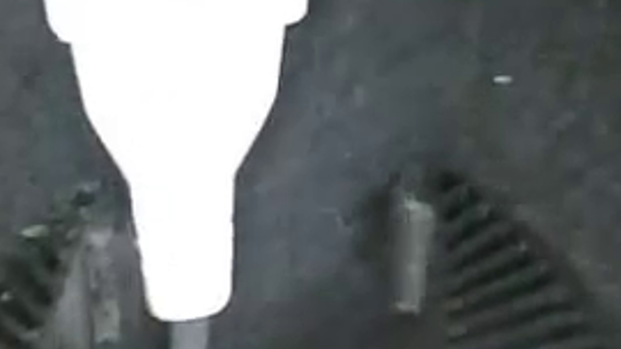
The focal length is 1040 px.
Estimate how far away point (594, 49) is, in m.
0.114
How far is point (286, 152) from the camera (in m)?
0.114
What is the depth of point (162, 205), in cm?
11.0
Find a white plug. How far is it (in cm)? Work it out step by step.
Pixel: (173, 35)
Edges: (80, 93), (300, 18)
Size in the image = sqrt((300 - 80)^2 + (93 - 18)^2) = 232 px
True size: about 2.4 cm
Distance = focal length * true size / size in the image = 1040 * 2.4 / 232 = 10.8 cm
